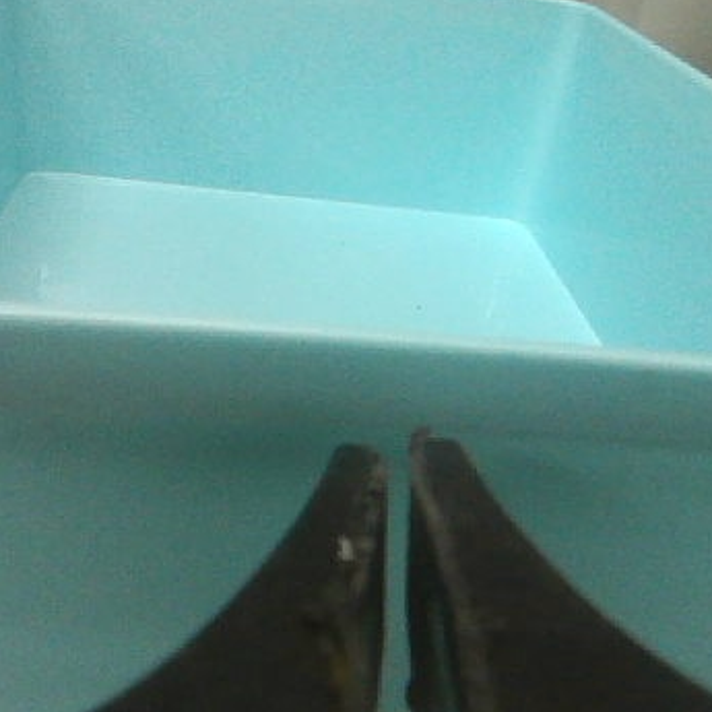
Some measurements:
How far ahead, along the approach direction, is the box @ column 356, row 422 from the gripper fingers in mm? No need to be exact. Return JSON.
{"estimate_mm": 28}
In which direction and by how much should the end effector translate sideways to align with the box @ column 356, row 422 in mm? No need to be exact. Return JSON. Positive means left.
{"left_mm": 5}
